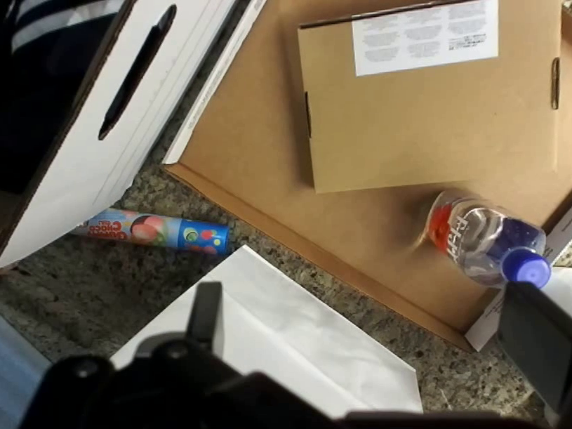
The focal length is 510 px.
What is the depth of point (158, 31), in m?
0.35
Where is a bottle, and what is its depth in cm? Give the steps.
Position in the image: (484, 242)
Edges: (473, 280), (503, 213)
Size in pixels = √((503 - 473)² + (280 - 213)²) = 73 px
True size ≈ 6.2 cm
Depth = focal length × true size / size in pixels = 510 × 6.2 / 73 = 43.3 cm
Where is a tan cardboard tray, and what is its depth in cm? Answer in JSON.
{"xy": [253, 140], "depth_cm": 54.7}
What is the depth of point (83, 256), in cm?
59.8
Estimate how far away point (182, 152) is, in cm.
55.0
